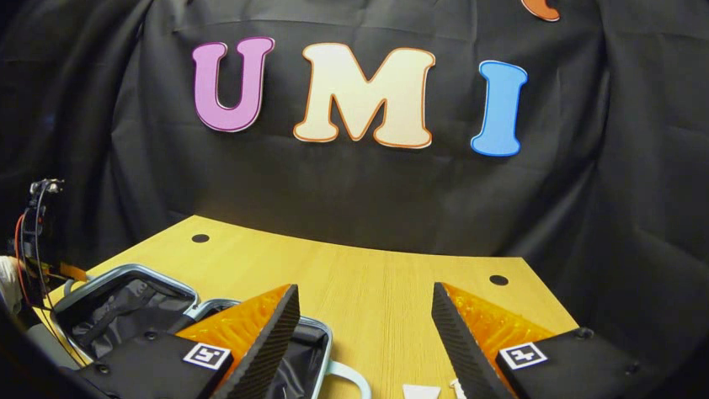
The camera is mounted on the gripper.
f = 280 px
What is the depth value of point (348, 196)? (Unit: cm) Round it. Somewhere near 78 centimetres.
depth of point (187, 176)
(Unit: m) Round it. 0.78 metres from the camera.
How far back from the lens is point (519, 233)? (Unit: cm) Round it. That's 79 centimetres.
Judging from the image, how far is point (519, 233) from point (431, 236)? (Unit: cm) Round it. Best guess: 32 centimetres.
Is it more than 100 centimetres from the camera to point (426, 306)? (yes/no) No
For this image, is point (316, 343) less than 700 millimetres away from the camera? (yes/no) Yes
